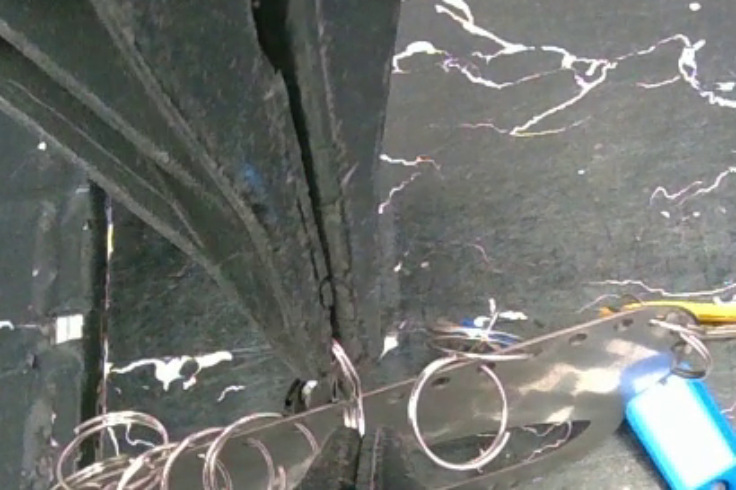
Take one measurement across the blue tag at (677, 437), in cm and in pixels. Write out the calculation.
Actual size ≈ 2.3 cm
Edge pixels: (649, 455), (720, 411)
Apparent size = √((720 - 649)² + (455 - 411)²) = 84 px
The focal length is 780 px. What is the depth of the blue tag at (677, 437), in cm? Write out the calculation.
Depth = focal length · actual size / apparent size = 780 · 2.3 / 84 = 21.4 cm
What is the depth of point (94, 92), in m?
0.107
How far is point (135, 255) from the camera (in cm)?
26.9
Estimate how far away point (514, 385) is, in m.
0.233
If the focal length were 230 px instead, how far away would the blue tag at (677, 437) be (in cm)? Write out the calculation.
Depth = focal length · actual size / apparent size = 230 · 2.3 / 84 = 6.3 cm
